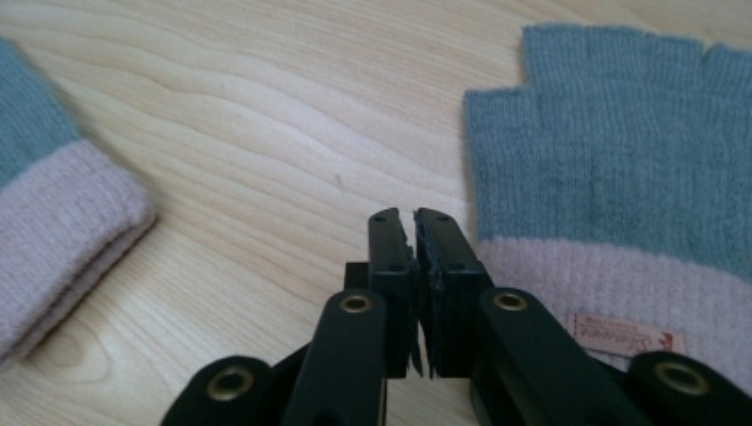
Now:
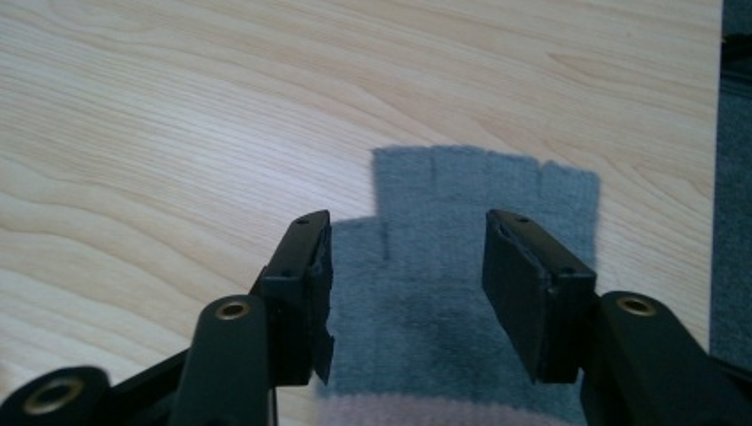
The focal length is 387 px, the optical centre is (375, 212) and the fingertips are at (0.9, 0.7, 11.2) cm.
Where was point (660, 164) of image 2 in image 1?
out of view
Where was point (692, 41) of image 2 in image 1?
out of view
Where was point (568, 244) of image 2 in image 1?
[737, 123]
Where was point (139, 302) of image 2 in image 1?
[294, 156]
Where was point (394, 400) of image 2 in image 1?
[560, 243]
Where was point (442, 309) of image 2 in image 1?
[606, 169]
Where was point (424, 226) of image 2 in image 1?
[582, 98]
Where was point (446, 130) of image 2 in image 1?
[595, 16]
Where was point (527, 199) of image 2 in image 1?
[691, 80]
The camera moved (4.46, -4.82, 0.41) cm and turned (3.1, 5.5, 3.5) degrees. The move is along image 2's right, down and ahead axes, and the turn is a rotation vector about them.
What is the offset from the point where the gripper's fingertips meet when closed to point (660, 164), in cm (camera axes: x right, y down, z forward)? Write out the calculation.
In image 1: out of view, so can't triangulate
Depth ≈ 17.3 cm
Right of the camera ≈ 12.9 cm
Down from the camera ≈ -2.2 cm
Offset = (right, down, depth) - fingertips = (12.9, -2.2, 17.3) - (0.9, 0.7, 11.2) = (12.0, -2.9, 6.1) cm
Would the fingertips close on that exact spot? no
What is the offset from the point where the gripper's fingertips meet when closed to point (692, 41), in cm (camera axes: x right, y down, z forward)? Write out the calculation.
In image 1: out of view, so can't triangulate
Depth ≈ 20.2 cm
Right of the camera ≈ 16.7 cm
Down from the camera ≈ -9.0 cm
Offset = (right, down, depth) - fingertips = (16.7, -9.0, 20.2) - (0.9, 0.7, 11.2) = (15.8, -9.7, 9.0) cm
Would the fingertips close on that exact spot? no
